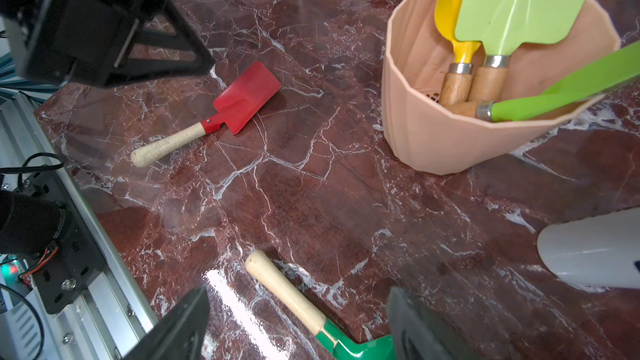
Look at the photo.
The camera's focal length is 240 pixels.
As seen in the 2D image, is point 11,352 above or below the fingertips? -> Below
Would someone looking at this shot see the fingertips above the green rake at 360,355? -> Yes
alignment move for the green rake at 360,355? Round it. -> Right: 2 inches and down: 6 inches
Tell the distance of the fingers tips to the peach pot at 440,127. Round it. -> ~5 inches
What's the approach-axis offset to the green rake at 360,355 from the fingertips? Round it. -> ~2 inches
